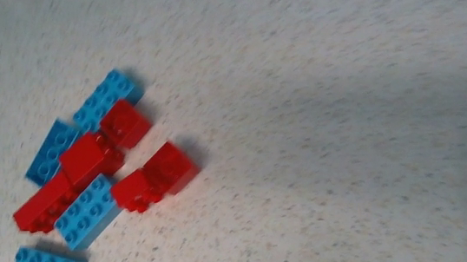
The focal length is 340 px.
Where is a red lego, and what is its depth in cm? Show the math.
Position in the image: (124, 126)
Opposite edges: (108, 112), (140, 139)
Span in the image = √((140 - 108)² + (139 - 112)²) = 42 px
Physical span ≈ 3.6 cm
Distance from the camera = focal length × physical span / span in the image = 340 × 3.6 / 42 = 29.1 cm
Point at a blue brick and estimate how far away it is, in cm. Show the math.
Position in the image: (116, 87)
Opposite edges: (85, 132), (129, 79)
Span in the image = √((129 - 85)² + (132 - 79)²) = 69 px
Physical span ≈ 6.2 cm
Distance from the camera = focal length × physical span / span in the image = 340 × 6.2 / 69 = 30.6 cm
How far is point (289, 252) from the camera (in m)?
0.254
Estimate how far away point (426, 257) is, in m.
0.227
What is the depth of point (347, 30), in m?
0.274
